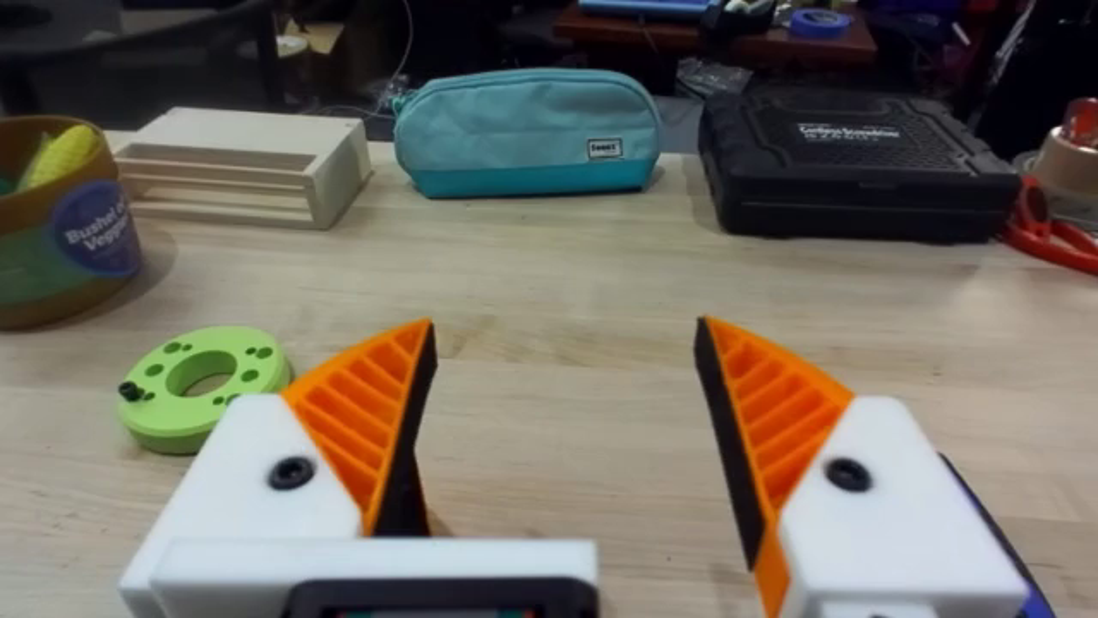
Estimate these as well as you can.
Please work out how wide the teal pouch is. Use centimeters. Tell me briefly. The physical width of the teal pouch comes out to 10.7 cm.
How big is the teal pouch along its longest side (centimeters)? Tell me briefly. The real-world length of the teal pouch comes to approximately 23.9 cm.
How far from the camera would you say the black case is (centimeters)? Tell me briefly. Relative to the camera, the black case sits at a depth of 50.6 cm.
